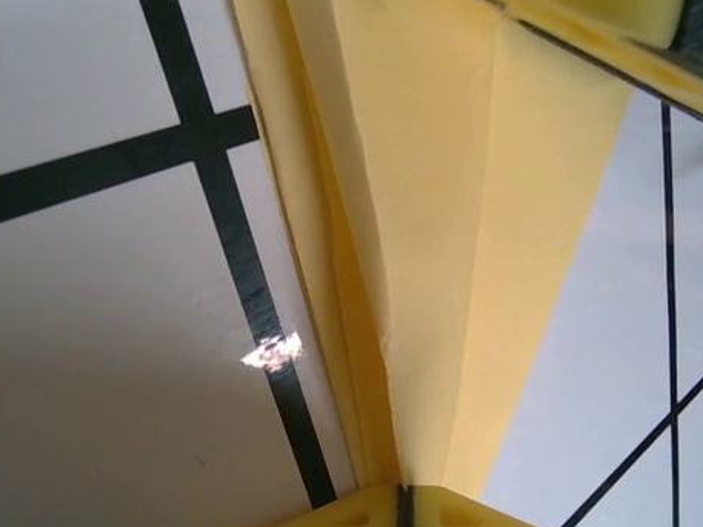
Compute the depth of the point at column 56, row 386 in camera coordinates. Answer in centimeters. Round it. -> 6 cm
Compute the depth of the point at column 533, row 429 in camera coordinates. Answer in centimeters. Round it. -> 11 cm
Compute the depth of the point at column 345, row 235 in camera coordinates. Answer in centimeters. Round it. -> 8 cm
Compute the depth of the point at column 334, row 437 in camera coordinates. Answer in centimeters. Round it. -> 8 cm
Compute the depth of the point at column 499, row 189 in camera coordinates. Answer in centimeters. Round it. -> 10 cm
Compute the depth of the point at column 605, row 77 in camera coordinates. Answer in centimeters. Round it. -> 11 cm
